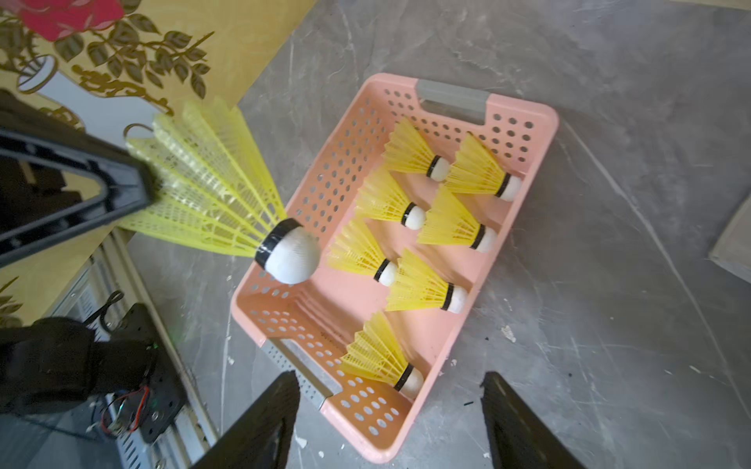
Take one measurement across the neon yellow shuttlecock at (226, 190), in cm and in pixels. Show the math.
Actual size ~ 4.5 cm
Endpoints: (206, 250), (248, 129)
Size in pixels = sqrt((248 - 206)**2 + (250 - 129)**2) = 128 px
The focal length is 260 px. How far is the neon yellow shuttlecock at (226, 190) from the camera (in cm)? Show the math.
Distance from the camera = focal length * actual size / size in pixels = 260 * 4.5 / 128 = 9.1 cm
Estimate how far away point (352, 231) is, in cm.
29.4
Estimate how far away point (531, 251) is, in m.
0.272
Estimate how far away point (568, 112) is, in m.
0.306
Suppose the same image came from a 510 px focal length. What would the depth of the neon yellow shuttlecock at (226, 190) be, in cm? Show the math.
Distance from the camera = focal length * actual size / size in pixels = 510 * 4.5 / 128 = 17.9 cm
